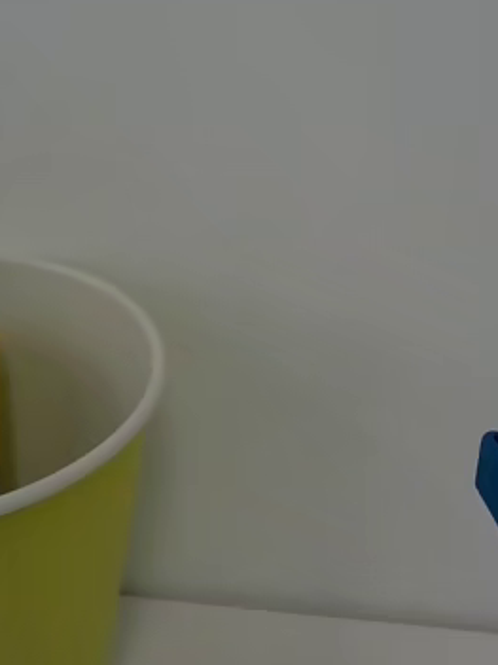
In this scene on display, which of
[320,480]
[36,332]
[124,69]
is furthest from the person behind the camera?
[320,480]

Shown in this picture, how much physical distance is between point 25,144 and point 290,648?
1.117ft

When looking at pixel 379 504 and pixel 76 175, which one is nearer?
pixel 76 175

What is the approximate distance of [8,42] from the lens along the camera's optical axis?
342mm

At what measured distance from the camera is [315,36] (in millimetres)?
343

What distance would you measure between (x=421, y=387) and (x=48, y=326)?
212mm

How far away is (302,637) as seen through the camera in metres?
0.490

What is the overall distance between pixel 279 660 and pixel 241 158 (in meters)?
0.303

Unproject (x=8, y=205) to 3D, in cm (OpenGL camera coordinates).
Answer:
(-12.8, 6.7, -38.4)

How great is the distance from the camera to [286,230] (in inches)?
15.41

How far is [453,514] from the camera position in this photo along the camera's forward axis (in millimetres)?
481

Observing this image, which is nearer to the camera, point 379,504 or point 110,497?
point 110,497

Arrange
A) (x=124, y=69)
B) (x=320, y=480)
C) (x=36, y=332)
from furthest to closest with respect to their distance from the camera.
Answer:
(x=320, y=480)
(x=36, y=332)
(x=124, y=69)

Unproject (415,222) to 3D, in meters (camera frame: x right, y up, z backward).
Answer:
(0.086, 0.058, -0.390)

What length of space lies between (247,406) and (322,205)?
0.425ft

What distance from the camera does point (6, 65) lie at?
347mm

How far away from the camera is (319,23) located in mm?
340

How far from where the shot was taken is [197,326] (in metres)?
0.419

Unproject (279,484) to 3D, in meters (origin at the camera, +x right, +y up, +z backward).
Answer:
(0.018, -0.091, -0.470)

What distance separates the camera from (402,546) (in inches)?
19.41

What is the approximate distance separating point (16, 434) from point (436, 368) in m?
0.241

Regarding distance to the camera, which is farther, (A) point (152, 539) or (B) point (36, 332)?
(A) point (152, 539)
